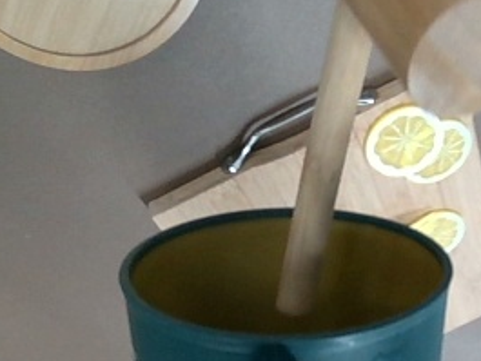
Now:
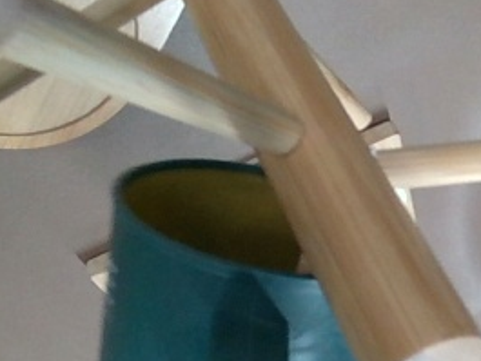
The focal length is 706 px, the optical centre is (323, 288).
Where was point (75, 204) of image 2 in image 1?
[136, 136]
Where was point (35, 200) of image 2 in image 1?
[98, 131]
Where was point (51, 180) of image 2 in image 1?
[113, 109]
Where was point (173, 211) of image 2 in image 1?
moved
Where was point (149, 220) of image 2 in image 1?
moved
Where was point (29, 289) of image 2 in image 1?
[94, 230]
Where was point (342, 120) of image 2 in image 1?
out of view
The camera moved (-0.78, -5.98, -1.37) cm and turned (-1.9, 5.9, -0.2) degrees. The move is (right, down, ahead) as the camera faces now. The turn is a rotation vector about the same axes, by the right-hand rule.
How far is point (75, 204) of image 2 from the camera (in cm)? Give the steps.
Same point in image 1: (136, 136)
Lens distortion: small
Without the rotation = (136, 136) rotated by (1.9, -5.9, 0.2) degrees = (54, 105)
Disparity in y = 105 − 204 = -99 px
Pixels from centre = 105 − 288 = -183 px
Depth = (focal length × move down − pixels from centre × move ahead) ÷ disparity = (706 × (-5.98) − (-183) × (-1.37)) ÷ (-99) = (-4221.88 − 250.71) ÷ (-99) = -4472.59 ÷ (-99) = 45.2 cm
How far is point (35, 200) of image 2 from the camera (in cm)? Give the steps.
Same point in image 1: (98, 131)
Lens distortion: small
Without the rotation = (98, 131) rotated by (1.9, -5.9, 0.2) degrees = (13, 98)
Disparity in y = 98 − 200 = -102 px
Pixels from centre = 98 − 288 = -190 px
Depth = (focal length × move down − pixels from centre × move ahead) ÷ disparity = (706 × (-5.98) − (-190) × (-1.37)) ÷ (-102) = (-4221.88 − 260.3) ÷ (-102) = -4482.18 ÷ (-102) = 43.9 cm
